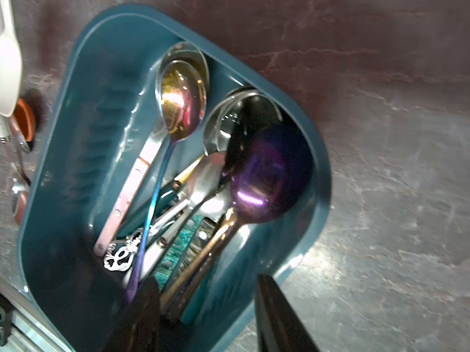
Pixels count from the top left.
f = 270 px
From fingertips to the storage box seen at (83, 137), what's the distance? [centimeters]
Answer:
about 15.4 centimeters
